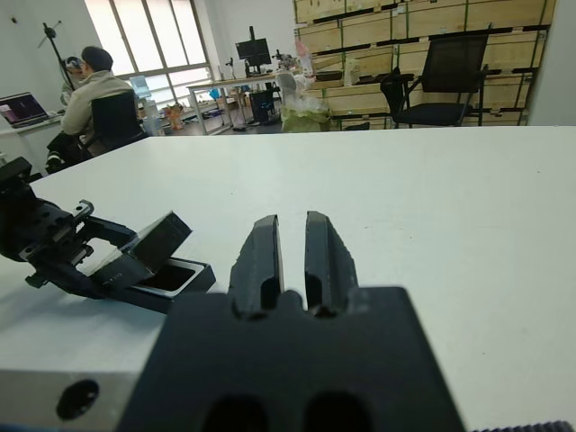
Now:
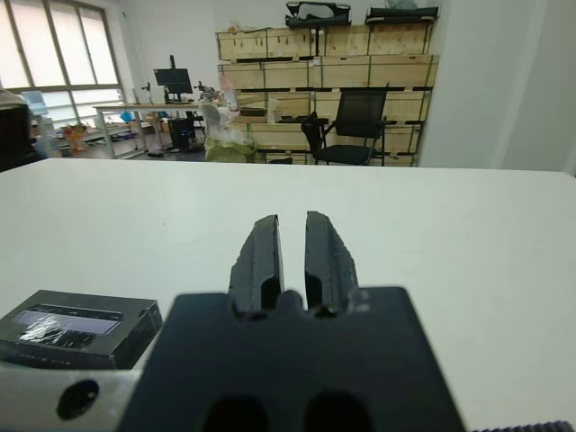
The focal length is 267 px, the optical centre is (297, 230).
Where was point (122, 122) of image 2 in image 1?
[211, 100]
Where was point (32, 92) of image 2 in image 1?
[137, 77]
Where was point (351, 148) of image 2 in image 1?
[440, 107]
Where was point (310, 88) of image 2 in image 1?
[394, 41]
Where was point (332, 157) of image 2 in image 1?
[416, 118]
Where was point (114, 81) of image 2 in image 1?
[203, 60]
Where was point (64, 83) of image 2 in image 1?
[162, 66]
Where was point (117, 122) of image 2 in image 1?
[207, 100]
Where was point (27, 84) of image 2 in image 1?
[133, 70]
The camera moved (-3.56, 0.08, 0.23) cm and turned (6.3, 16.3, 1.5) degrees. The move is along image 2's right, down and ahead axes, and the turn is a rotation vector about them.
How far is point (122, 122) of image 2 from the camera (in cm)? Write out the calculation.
Match in image 1: (211, 100)
Lens distortion: small
Corrected for the turn = (211, 100) rotated by (-6.3, -16.3, -1.5) degrees = (119, 122)
Parallax in x = 119 − 122 = -3 px, too small to triangulate
Depth by eye ≈ 383.8 cm
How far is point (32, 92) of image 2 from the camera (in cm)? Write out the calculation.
Match in image 1: (137, 77)
Lens distortion: too large to triangulate
Depth by eye ≈ 316.1 cm
